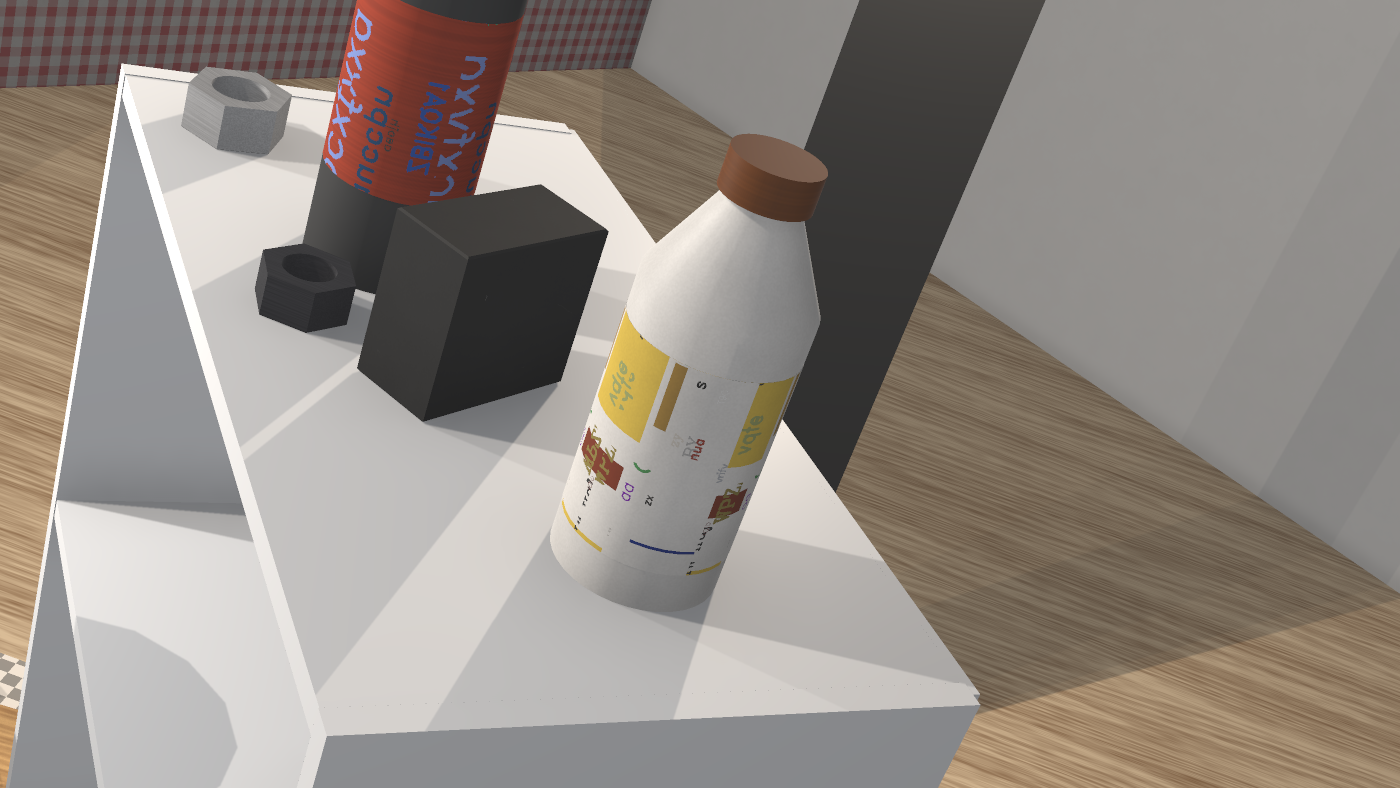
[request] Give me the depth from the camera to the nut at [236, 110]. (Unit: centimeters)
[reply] 72.3
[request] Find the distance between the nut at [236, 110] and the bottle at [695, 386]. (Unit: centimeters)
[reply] 31.1
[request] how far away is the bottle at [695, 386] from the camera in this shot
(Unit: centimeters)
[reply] 50.8
